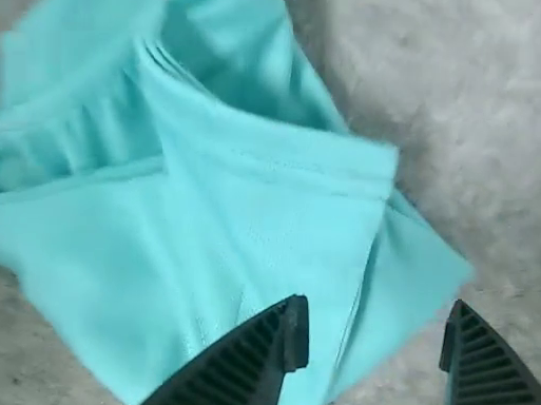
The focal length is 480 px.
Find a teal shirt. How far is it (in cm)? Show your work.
Location: (206, 223)
Opposite edges: (33, 7), (358, 379)
Apparent size = sqrt((358 - 33)^2 + (379 - 7)^2) = 494 px
Actual size ≈ 19.0 cm
Distance from the camera = focal length * actual size / apparent size = 480 * 19.0 / 494 = 18.5 cm
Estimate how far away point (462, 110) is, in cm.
18.9
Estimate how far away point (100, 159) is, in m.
0.185
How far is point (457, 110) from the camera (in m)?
0.189
